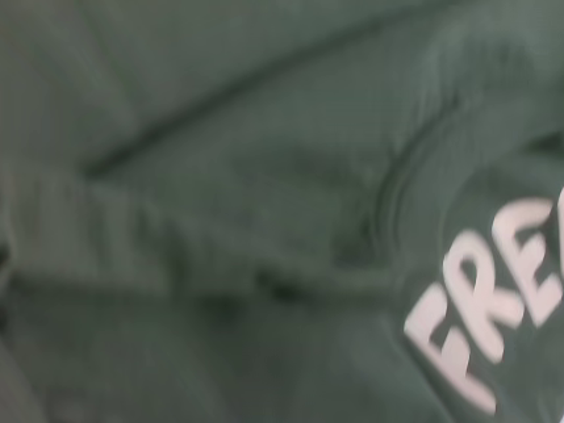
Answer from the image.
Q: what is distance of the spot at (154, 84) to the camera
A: The spot at (154, 84) sits about 24.7 centimeters away.
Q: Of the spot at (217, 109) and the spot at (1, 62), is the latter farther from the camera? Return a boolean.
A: false
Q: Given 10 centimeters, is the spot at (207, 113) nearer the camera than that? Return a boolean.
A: false
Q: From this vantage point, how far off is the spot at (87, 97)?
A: I'd say 23.1 centimeters.
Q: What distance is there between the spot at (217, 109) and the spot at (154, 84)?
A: It comes to 2.3 centimeters.
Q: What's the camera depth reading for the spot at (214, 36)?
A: Roughly 26.5 centimeters.
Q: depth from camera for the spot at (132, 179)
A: Close to 23.5 centimeters.
